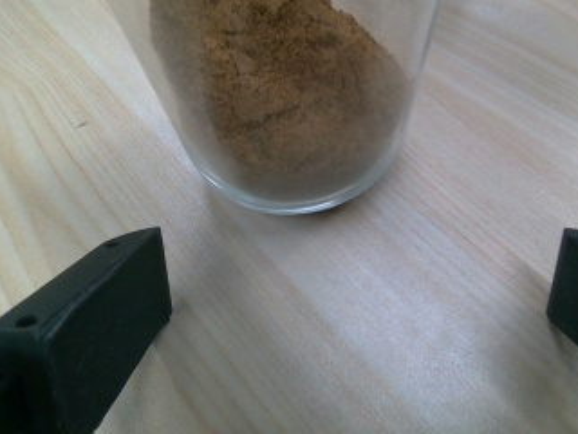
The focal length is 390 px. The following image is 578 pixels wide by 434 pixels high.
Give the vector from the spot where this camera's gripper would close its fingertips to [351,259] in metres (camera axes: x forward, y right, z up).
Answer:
(0.016, 0.002, -0.007)

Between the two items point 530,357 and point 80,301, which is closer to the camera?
point 80,301

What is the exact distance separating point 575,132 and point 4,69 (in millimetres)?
238

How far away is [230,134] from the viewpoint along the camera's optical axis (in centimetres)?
10.1

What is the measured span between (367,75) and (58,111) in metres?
0.14

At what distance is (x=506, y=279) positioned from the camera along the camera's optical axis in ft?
0.39

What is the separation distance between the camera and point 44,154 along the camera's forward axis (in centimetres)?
15.9

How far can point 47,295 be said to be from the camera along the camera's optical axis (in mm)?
69

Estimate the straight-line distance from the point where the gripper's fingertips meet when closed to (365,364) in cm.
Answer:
3.7

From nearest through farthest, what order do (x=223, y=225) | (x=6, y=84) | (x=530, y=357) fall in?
1. (x=530, y=357)
2. (x=223, y=225)
3. (x=6, y=84)

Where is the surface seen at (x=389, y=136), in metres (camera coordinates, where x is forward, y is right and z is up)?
(0.111, 0.029, 0.023)

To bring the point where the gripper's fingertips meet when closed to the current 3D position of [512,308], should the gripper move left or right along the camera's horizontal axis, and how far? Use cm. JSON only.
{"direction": "right", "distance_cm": 5.0}

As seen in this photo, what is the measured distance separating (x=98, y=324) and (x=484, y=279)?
0.350 feet

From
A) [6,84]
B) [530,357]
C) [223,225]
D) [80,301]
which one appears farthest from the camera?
[6,84]

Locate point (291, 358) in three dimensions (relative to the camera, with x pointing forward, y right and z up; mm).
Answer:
(116, 1, -42)

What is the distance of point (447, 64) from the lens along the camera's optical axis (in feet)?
0.52

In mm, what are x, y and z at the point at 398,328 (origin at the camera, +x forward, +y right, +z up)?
(116, 33, -33)

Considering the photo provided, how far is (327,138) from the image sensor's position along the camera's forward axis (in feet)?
0.33

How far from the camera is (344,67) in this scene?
0.08 metres

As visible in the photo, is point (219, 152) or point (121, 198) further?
point (121, 198)

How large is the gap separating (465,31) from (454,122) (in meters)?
0.05

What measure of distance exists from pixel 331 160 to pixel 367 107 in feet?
0.06

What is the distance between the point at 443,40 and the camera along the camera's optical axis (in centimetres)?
16.6

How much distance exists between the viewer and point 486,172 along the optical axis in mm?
136

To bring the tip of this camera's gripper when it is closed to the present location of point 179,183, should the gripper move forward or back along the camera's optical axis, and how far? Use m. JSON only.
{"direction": "forward", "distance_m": 0.036}

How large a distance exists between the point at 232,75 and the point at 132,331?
0.186 ft

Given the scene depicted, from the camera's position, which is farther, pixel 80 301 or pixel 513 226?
pixel 513 226
